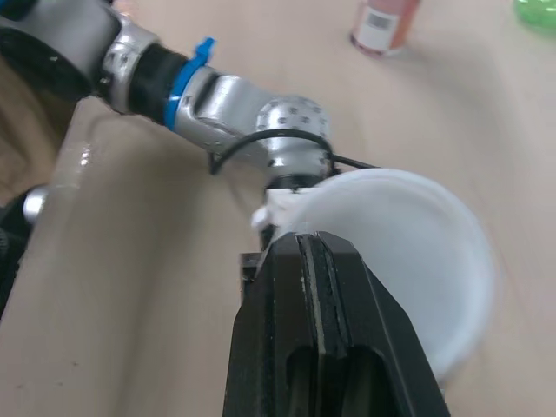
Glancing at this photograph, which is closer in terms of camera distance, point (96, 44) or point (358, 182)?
point (358, 182)

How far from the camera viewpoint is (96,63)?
9.36 inches

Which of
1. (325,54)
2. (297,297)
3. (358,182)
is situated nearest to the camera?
(297,297)

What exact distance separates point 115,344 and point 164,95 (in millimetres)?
178

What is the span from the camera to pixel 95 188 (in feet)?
0.98

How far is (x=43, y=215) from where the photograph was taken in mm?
283

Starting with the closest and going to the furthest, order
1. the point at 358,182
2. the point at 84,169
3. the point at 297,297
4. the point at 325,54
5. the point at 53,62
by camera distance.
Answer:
the point at 297,297
the point at 358,182
the point at 53,62
the point at 84,169
the point at 325,54

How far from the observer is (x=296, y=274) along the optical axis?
6.8 cm

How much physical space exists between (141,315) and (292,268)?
0.704 feet

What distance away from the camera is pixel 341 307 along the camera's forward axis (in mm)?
62

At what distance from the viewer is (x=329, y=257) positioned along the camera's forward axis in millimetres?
73

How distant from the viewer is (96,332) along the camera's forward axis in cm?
24.0

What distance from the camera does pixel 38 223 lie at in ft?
0.92

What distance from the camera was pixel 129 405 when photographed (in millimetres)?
219

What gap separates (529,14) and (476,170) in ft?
0.97

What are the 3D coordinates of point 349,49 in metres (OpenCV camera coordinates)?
(0.085, -0.193, 0.413)

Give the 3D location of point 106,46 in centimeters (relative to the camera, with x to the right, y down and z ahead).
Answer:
(-12.1, -11.4, 23.8)

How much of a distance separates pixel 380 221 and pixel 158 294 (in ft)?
0.66

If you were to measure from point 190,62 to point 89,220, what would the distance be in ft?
0.50

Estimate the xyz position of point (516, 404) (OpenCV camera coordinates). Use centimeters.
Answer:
(16.1, 13.3, 23.1)

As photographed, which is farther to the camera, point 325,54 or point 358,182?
point 325,54

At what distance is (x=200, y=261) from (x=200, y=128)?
0.336 ft
